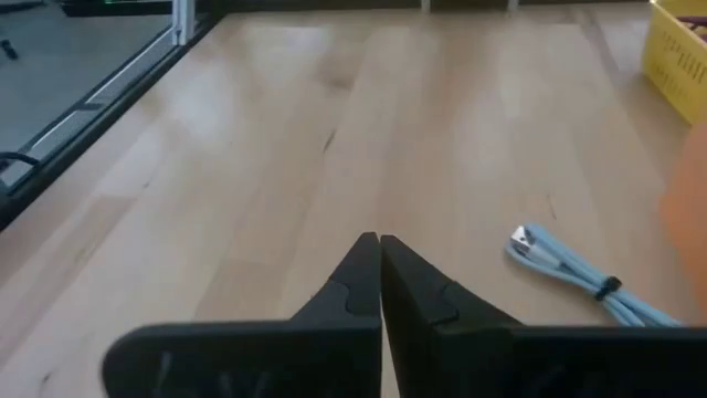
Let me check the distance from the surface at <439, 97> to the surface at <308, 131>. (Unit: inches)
4.8 inches.
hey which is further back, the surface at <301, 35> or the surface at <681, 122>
The surface at <301, 35>.
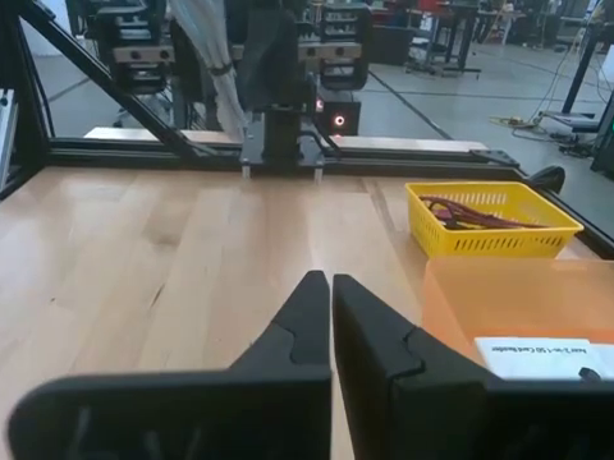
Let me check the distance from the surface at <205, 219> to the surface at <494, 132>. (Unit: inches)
141.8 inches.
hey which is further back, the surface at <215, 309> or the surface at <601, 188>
The surface at <601, 188>.
